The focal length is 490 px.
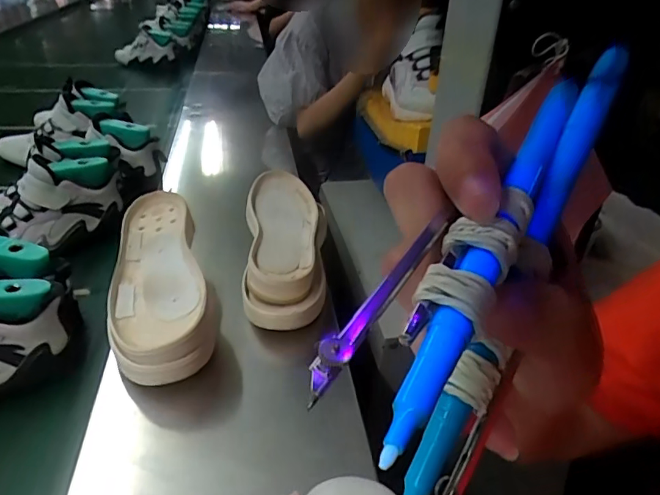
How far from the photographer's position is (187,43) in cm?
135.2

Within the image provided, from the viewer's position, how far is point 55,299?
1.486 feet

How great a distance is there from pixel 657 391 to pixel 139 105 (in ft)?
3.801

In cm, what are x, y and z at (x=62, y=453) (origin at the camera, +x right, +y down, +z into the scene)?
(-22.6, 17.4, 41.2)

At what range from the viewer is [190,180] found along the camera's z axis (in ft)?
4.412

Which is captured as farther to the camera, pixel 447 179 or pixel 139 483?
pixel 139 483

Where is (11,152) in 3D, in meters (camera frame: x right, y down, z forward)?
(-0.550, -0.164, 0.838)

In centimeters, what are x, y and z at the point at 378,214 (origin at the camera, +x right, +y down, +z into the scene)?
(10.0, -6.7, 99.8)

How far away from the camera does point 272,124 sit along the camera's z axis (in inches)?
39.45

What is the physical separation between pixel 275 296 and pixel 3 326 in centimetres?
24.7

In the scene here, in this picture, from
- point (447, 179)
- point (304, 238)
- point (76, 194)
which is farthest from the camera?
point (76, 194)

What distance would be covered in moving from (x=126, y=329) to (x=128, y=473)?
0.429ft

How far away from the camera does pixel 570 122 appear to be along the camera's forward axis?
0.163 m

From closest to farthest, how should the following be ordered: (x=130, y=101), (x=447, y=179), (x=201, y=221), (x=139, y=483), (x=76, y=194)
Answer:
(x=447, y=179), (x=139, y=483), (x=76, y=194), (x=130, y=101), (x=201, y=221)

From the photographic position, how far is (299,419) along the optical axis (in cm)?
43.0

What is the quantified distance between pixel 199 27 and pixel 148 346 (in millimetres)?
1264

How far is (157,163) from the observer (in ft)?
2.609

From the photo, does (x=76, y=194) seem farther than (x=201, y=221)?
No

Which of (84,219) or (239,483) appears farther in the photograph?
(84,219)

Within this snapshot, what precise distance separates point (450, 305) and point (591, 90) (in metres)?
0.108

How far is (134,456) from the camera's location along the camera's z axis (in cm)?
38.7

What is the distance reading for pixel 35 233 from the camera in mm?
616

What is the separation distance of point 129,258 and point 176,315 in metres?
0.111
